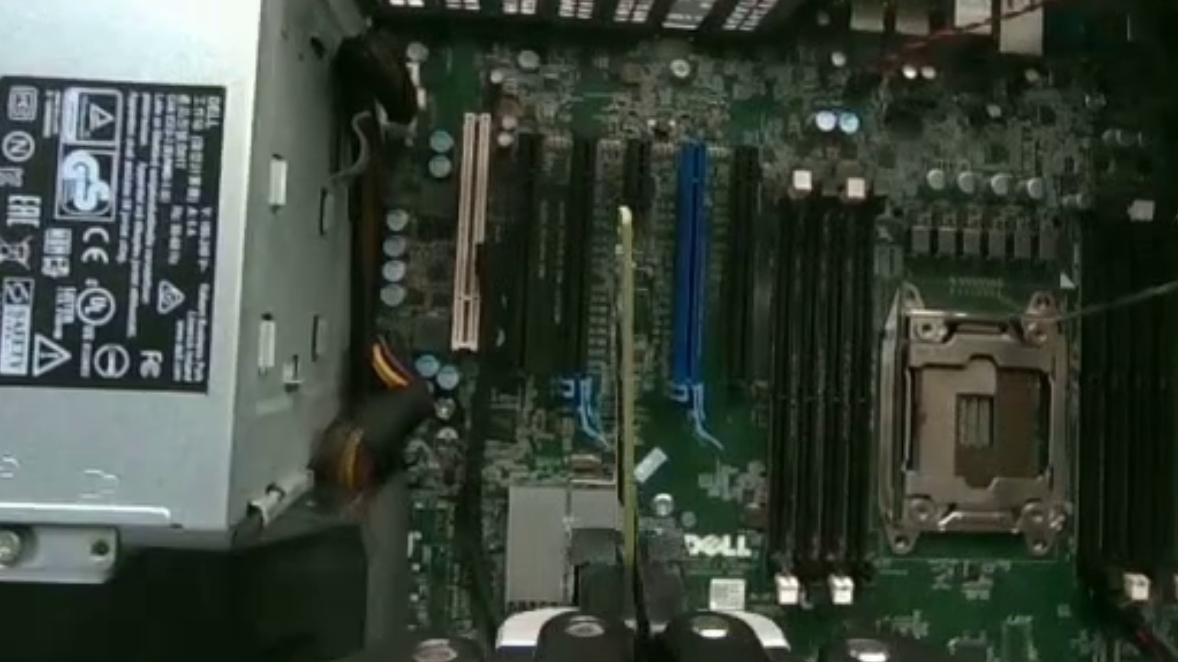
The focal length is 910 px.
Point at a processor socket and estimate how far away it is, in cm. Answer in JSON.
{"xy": [973, 384], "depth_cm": 35.0}
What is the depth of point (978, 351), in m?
0.348
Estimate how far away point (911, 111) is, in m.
0.357
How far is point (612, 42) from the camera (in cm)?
34.9
